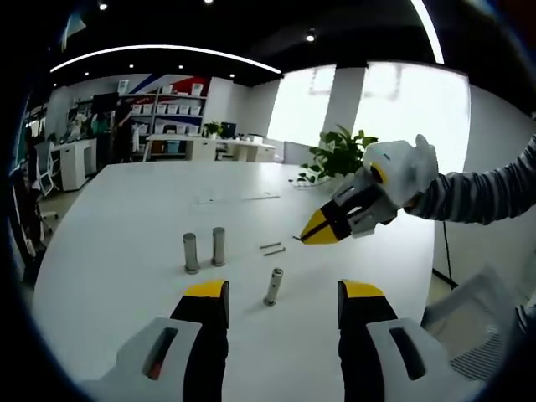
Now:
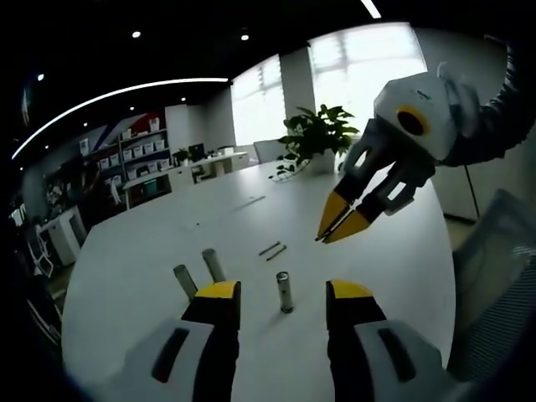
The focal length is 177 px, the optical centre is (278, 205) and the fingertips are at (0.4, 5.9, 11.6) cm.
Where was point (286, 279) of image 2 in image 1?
[280, 275]
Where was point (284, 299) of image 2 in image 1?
[270, 292]
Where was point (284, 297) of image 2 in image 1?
[271, 291]
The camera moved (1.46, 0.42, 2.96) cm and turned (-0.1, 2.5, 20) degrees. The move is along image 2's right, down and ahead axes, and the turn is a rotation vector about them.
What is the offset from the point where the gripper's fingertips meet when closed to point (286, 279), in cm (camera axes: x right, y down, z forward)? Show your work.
Match in image 1: (280, 275)
Lens distortion: too large to triangulate
Depth: about 17.5 cm
Right of the camera: about 0.8 cm
Down from the camera: about 7.8 cm
Offset = (right, down, depth) - fingertips = (0.8, 7.8, 17.5) - (0.4, 5.9, 11.6) = (0.4, 1.9, 5.9) cm
Between the fingers? no
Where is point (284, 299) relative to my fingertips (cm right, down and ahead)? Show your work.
Match in image 1: (270, 292)
Lens distortion: too large to triangulate
Depth: about 18.5 cm
Right of the camera: about 0.7 cm
Down from the camera: about 11.0 cm
Offset = (right, down, depth) - fingertips = (0.7, 11.0, 18.5) - (0.4, 5.9, 11.6) = (0.3, 5.1, 6.9) cm
Between the fingers? no
